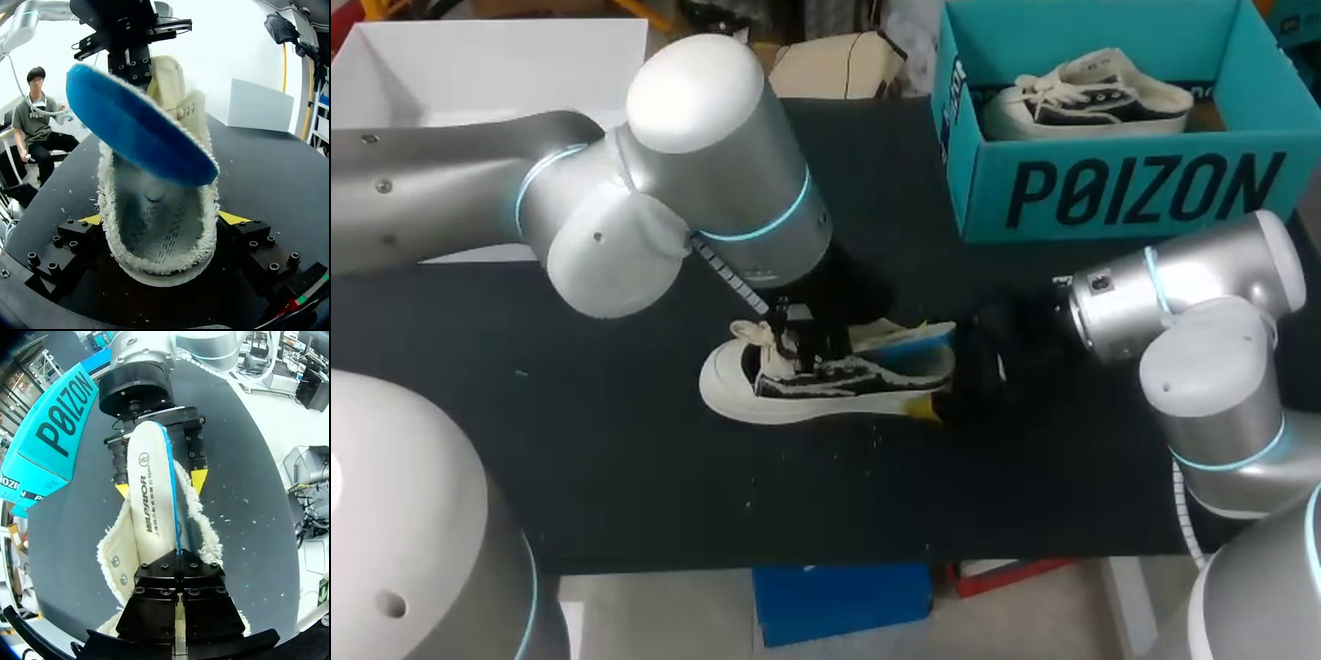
> Given the point at x=111, y=615 and the insole located at x=151, y=486, return the one farther from the camera.
point at x=111, y=615
> In three-dimensional space, how far apart are the point at x=247, y=506 and the point at x=164, y=500 (centimetres)? Round it.
13
> Please report the distance between the lens and the point at x=127, y=524. [centimetres] Round it.
12
> How far into the scene is the point at x=67, y=457, counting from the camera (centimetres)? Round it.
27
> Compute the depth of the point at x=130, y=430 in camera coordinates. [centimetres] Round it.
17
> Give me the depth of the point at x=247, y=506. [centimetres] Round it.
17
> For this image, determine the depth of the point at x=164, y=382. [centimetres] Round it.
10
> Tell me how far into the scene the point at x=164, y=500 sits, measured from the camera. [centimetres] Round it.
11
